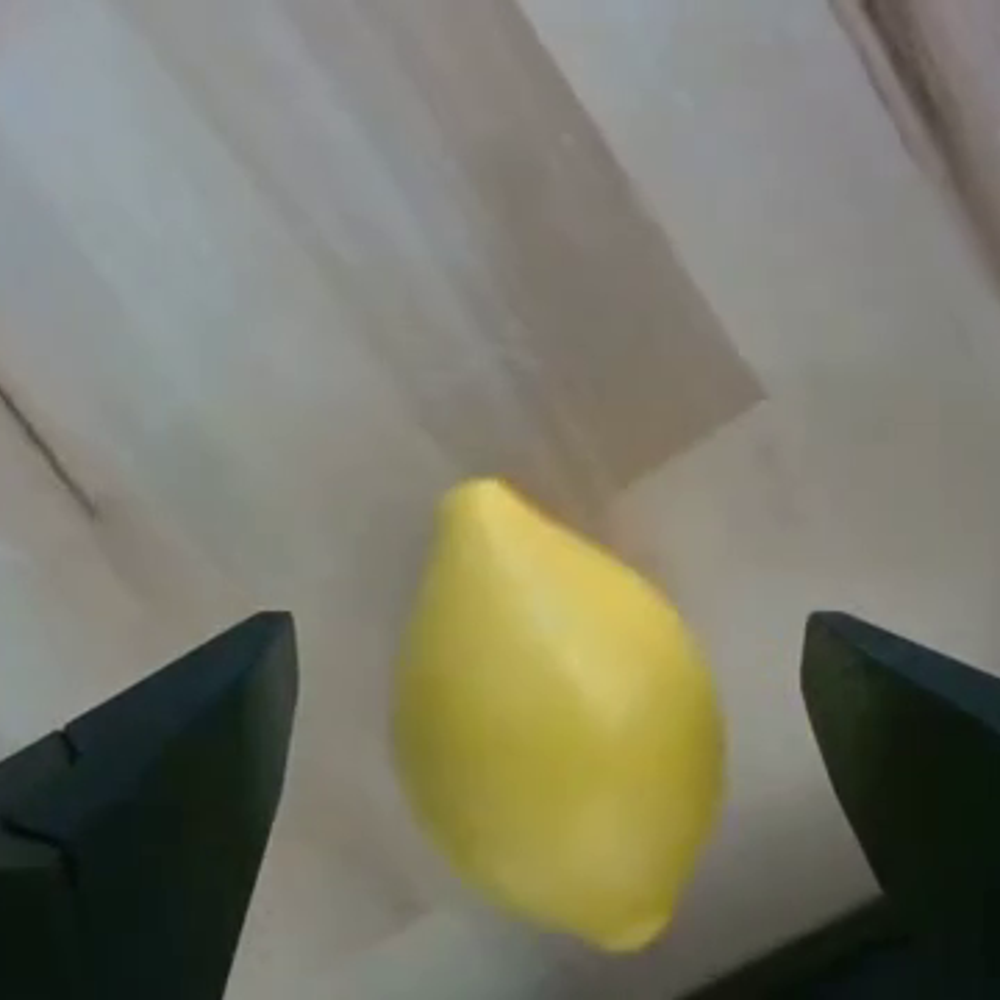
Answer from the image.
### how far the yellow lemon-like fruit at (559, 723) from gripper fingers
0.9 cm

